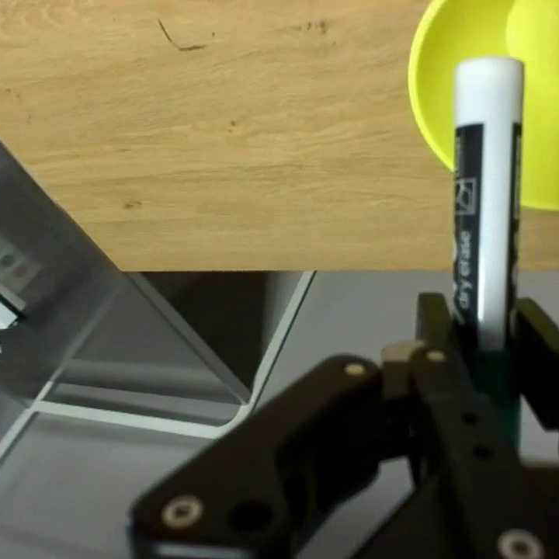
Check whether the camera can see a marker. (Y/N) Y.
